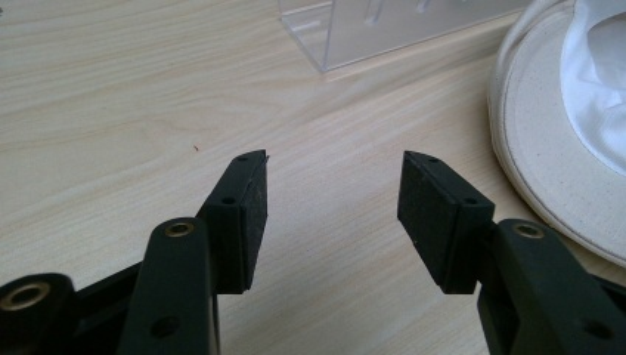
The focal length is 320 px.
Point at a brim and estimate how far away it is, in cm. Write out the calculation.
Pixel: (572, 190)
Endpoints: (519, 37), (586, 247)
Span in the image = sqrt((586 - 519)**2 + (247 - 37)**2) = 220 px
Actual span ~ 11.6 cm
Depth = focal length * actual span / span in the image = 320 * 11.6 / 220 = 16.9 cm
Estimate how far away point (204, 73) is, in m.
0.20
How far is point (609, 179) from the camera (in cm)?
16.5
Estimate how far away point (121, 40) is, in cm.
20.2
